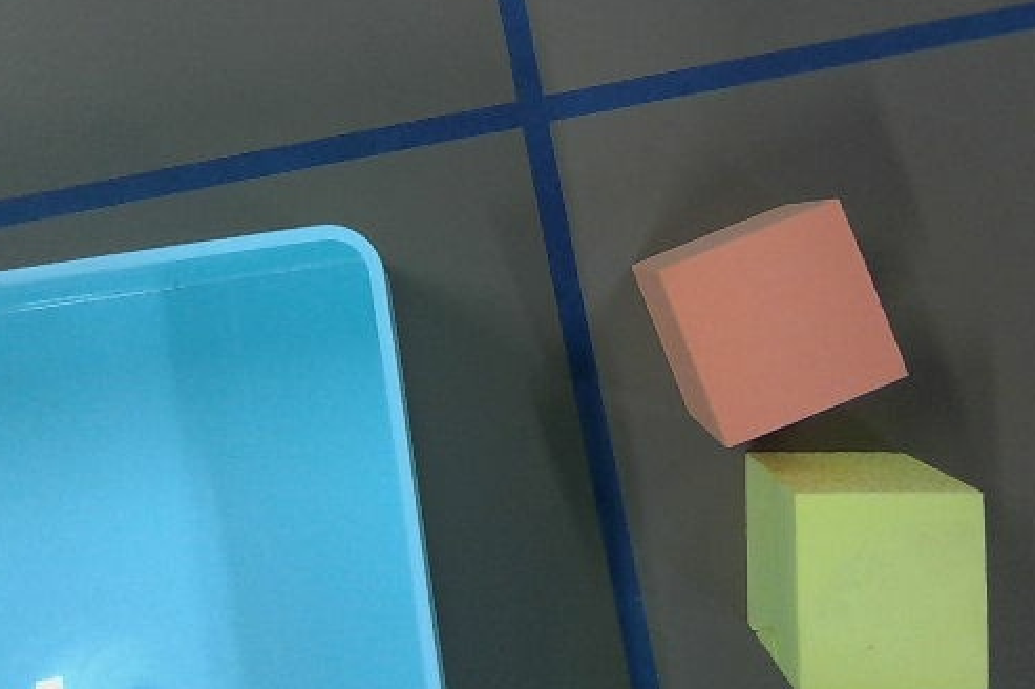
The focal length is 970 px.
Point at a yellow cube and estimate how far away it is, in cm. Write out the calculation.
Pixel: (863, 572)
Opposite edges: (746, 574), (987, 574)
Size in pixels = 987 - 746 = 241 px
True size ≈ 8.4 cm
Depth = focal length * true size / size in pixels = 970 * 8.4 / 241 = 33.8 cm
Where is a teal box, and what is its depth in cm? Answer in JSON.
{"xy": [101, 477], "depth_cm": 36.8}
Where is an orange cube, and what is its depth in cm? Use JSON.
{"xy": [769, 322], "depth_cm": 31.1}
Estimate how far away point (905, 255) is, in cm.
37.1
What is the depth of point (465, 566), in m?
0.370
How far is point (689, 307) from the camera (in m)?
0.312
